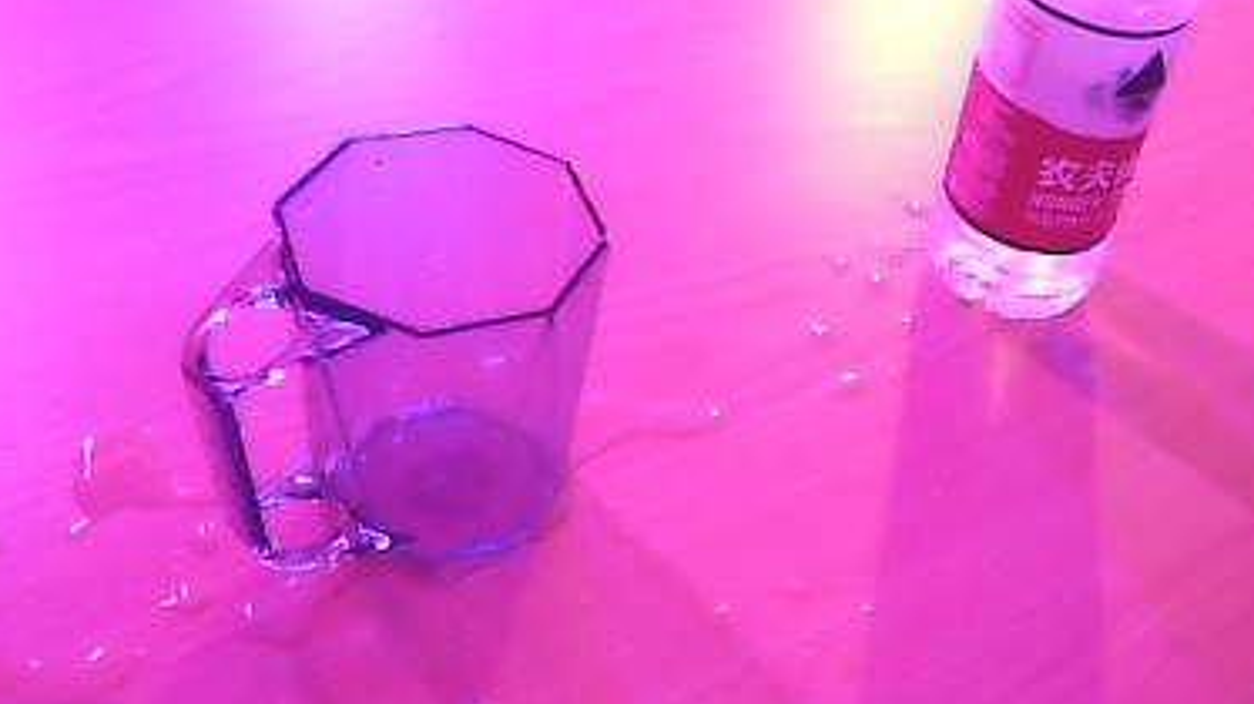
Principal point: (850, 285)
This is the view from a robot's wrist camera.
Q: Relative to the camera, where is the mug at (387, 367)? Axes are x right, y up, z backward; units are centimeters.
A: (-11.2, -2.0, -36.7)
